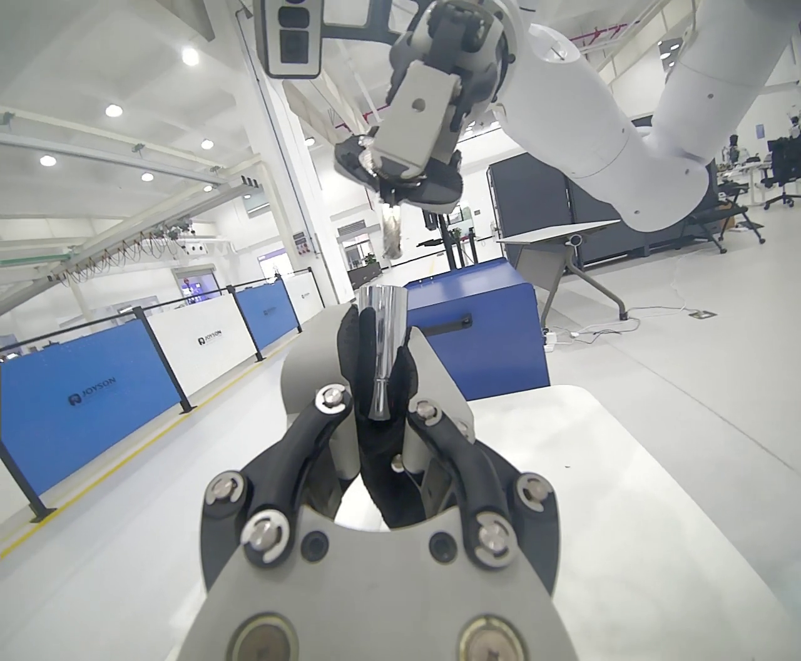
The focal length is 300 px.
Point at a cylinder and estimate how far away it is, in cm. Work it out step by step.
Location: (388, 302)
Opposite edges: (382, 285), (382, 420)
Apparent size = 420 - 285 = 135 px
Physical size: about 4.9 cm
Depth = focal length * physical size / apparent size = 300 * 4.9 / 135 = 10.9 cm
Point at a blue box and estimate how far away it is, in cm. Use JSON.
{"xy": [493, 354], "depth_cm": 66.1}
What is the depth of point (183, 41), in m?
3.050
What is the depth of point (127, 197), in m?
4.798
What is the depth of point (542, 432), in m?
0.493
